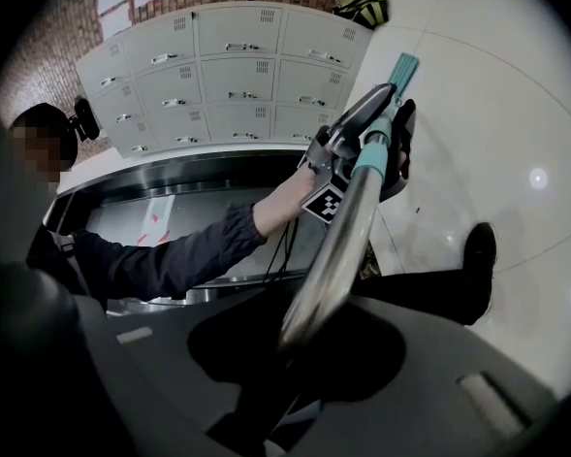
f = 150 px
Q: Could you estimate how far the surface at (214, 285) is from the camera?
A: Around 68.1 centimetres.
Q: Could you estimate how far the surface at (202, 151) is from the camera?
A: Around 86.5 centimetres.
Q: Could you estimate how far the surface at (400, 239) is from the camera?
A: Around 49.9 centimetres.
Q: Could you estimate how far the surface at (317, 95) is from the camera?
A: Around 66.2 centimetres.
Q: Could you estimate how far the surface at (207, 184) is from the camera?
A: Around 99.8 centimetres.
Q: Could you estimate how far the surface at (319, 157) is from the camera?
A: Around 16.7 centimetres.
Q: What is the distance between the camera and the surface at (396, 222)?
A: Its depth is about 52.1 centimetres.
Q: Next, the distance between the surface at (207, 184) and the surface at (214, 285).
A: 71.6 centimetres
